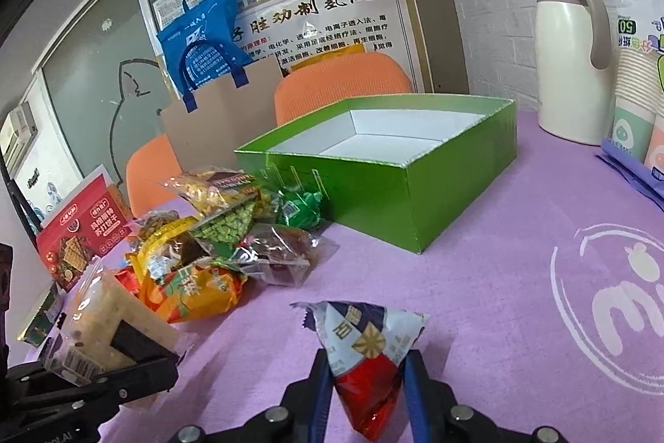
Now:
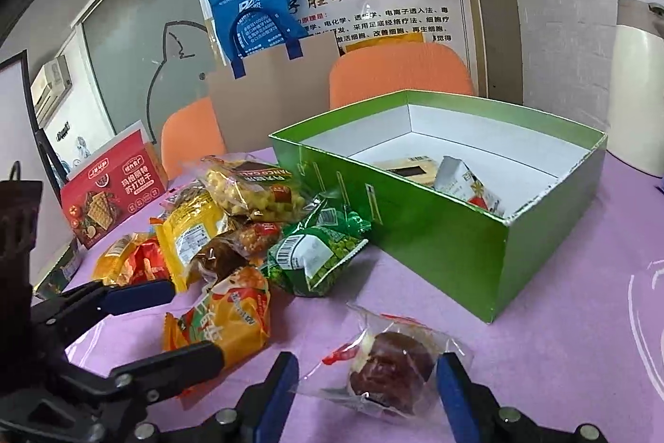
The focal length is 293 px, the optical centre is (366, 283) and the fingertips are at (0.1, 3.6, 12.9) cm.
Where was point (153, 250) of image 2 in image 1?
[127, 277]
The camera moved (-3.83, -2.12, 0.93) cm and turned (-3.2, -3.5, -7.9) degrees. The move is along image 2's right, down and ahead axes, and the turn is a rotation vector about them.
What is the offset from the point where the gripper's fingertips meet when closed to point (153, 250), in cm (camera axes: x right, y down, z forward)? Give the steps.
Same point in image 1: (127, 277)
Lens distortion: too large to triangulate
Depth: about 21.7 cm
Right of the camera: about -19.7 cm
Down from the camera: about -3.1 cm
From the fingertips = (right, down, depth) - fingertips = (-19.7, -3.1, 21.7) - (0.1, 3.6, 12.9) = (-19.8, -6.7, 8.8) cm
Between the fingers? no
